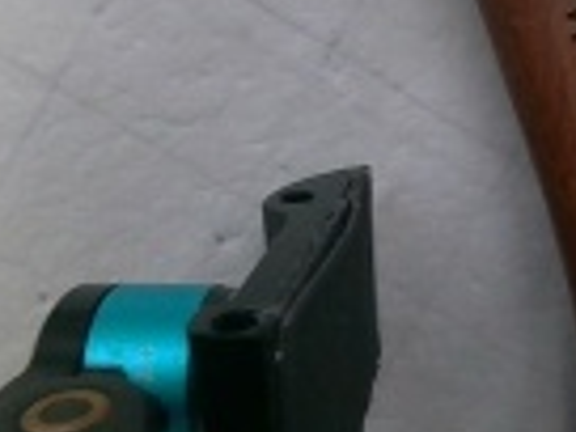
Input: I'm wondering how far the spot at pixel (171,366) is from the spot at pixel (48,124). I need it in cm.
Output: 4.3 centimetres
Input: Which is the closer of the two, the spot at pixel (141,298) or the spot at pixel (48,124)?
Output: the spot at pixel (141,298)
Input: How far is the spot at pixel (78,112) away from the spot at pixel (438,260), in cm?
Output: 4.3 centimetres
Input: How far does the camera sit from the spot at pixel (154,163), in cm?
Output: 10.8 centimetres
Input: Say whether the spot at pixel (78,112) is located less than 5.5 centimetres from the camera that shot this. Write 1 for yes and 0 for no.
Output: 0
Input: So how far away from us is the spot at pixel (429,315) in this picture, in cm?
Output: 10.5 centimetres
Input: what is distance of the spot at pixel (171,366) to the camera
I need it in cm.
Output: 7.5 centimetres
Input: How far into the scene is the spot at pixel (438,260), counting from the camera, in cm?
Output: 10.4 centimetres
